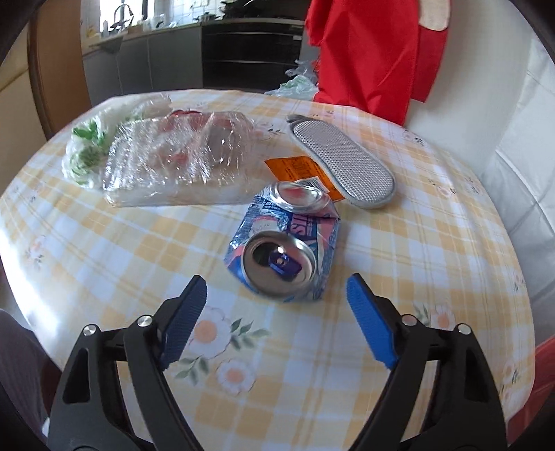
Tell me how wide the can near (278, 263) is. In millimetres, please. Just the number.

52

Can you tell me whether the orange label or the can near (278, 263) is closer to the camera?

can

How distant is the can near (278, 263) from the orange label near (301, 169)? In millimetres, please. Just the number.

134

